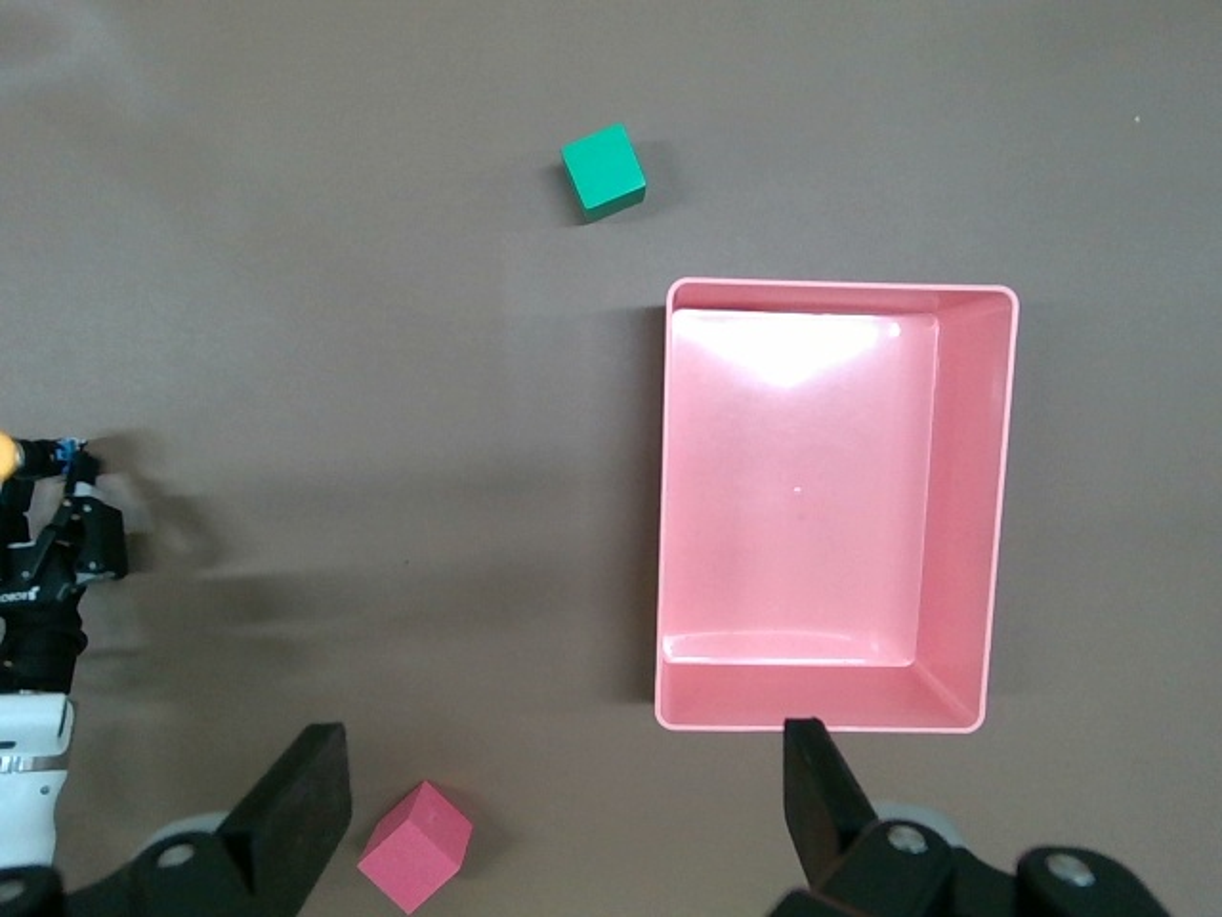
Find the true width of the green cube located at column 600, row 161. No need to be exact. 49 millimeters.
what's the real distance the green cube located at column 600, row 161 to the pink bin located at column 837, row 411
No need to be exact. 273 millimeters.
